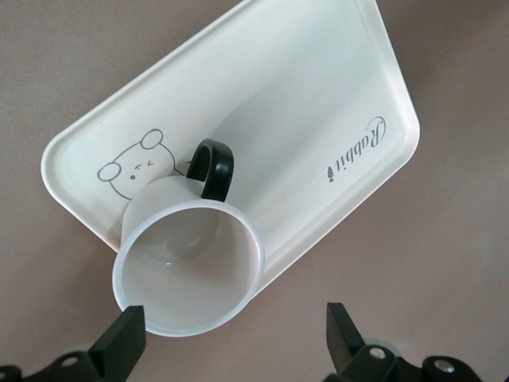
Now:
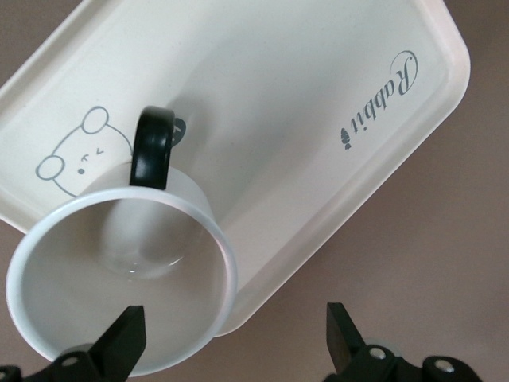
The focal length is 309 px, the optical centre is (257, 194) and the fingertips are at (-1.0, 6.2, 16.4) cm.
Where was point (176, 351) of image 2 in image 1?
[210, 320]
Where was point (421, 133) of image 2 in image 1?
[383, 176]
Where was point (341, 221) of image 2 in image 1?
[321, 235]
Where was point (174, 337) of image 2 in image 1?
[207, 310]
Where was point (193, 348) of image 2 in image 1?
[223, 319]
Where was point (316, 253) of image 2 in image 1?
[298, 259]
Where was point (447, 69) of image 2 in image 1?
[404, 133]
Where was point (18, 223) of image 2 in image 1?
[77, 212]
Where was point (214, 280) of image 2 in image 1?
[238, 269]
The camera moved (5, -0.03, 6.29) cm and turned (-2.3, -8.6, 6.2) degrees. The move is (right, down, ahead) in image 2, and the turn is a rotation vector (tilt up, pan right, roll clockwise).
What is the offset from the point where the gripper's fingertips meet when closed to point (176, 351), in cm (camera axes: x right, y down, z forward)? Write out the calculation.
Same point in image 1: (210, 320)
Lens distortion: small
Corrected for the turn = (210, 320) rotated by (2.3, 8.6, -6.2) degrees = (270, 307)
Shift in x = 270 − 176 = 94 px
Pixels from centre = 270 − 257 = 13 px
Depth = (focal length × move right − pixels from centre × move ahead) / shift = (309 × 5 − 13 × 6.29) / 94 = (1545 − 81.77) / 94 = 1463.23 / 94 = 15.6 cm
Right of the camera = (x − centre x) × depth / focal length = (176 − 257) × 15.6 / 309 = -4.1 cm
Down from the camera = (y − centre y) × depth / focal length = (351 − 194) × 15.6 / 309 = 7.9 cm
Offset = (right, down, depth) − fingertips = (-4.1, 7.9, 15.6) − (-1.0, 6.2, 16.4) = (-3.1, 1.7, -0.8) cm
Between the fingers? maybe
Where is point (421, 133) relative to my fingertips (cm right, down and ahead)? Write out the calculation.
Same point in image 1: (383, 176)
Lens distortion: small
Corrected for the turn = (383, 176) rotated by (2.3, 8.6, -6.2) degrees = (438, 144)
Shift in x = 438 − 421 = 17 px
Pixels from centre = 438 − 257 = 181 px
Depth = (focal length × move right − pixels from centre × move ahead) / shift = (309 × 5 − 181 × 6.29) / 17 = (1545 − 1138.49) / 17 = 406.51 / 17 = 23.9 cm
Right of the camera = (x − centre x) × depth / focal length = (421 − 257) × 23.9 / 309 = 12.7 cm
Down from the camera = (y − centre y) × depth / focal length = (133 − 194) × 23.9 / 309 = -4.7 cm
Offset = (right, down, depth) − fingertips = (12.7, -4.7, 23.9) − (-1.0, 6.2, 16.4) = (13.7, -10.9, 7.5) cm
Between the fingers? no
